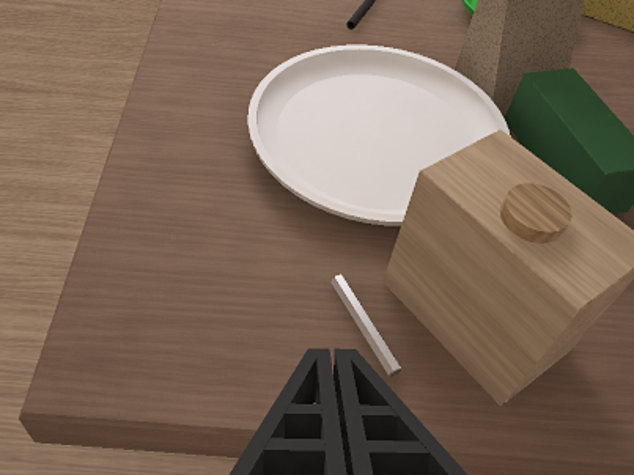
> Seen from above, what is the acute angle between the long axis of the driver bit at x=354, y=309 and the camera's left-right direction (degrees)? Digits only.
62
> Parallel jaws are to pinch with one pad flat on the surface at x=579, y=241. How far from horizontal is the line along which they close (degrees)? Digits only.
90
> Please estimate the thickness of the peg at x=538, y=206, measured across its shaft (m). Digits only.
0.023
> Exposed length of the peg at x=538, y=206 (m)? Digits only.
0.006
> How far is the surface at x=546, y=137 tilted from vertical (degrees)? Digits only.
0
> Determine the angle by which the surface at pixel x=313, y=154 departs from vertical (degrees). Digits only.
90
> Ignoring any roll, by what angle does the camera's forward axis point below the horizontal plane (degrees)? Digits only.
51
